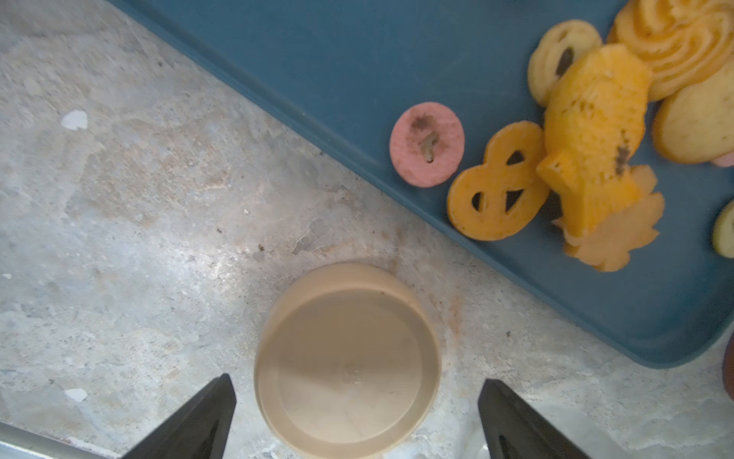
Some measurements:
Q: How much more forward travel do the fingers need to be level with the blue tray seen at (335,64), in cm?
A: 5.6cm.
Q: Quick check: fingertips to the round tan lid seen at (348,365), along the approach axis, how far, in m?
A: 0.010m.
